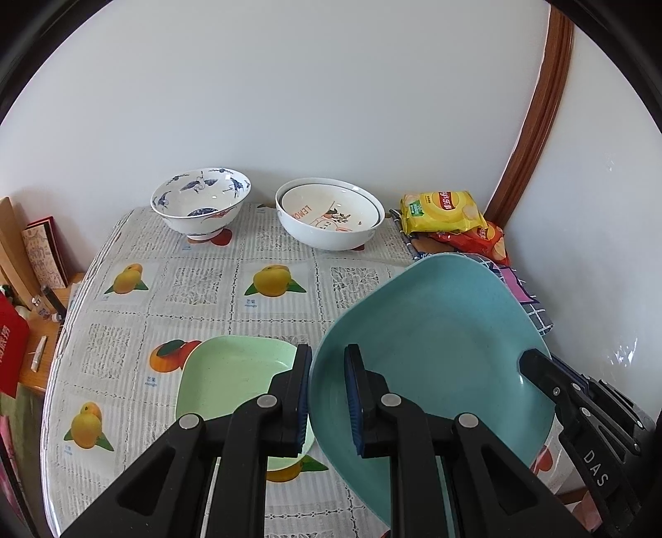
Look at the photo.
Operator: Where along the depth axis is point column 219, row 191, counting from the camera in centimetres? Just the number.
Robot: 45.1
Operator: Point column 450, row 146 vs point column 484, row 325: is the first one farther from the camera?
Robot: yes
Operator: How far is point column 253, row 165 from me, looking through this camera in centimetres? Just the number.
Robot: 46.9
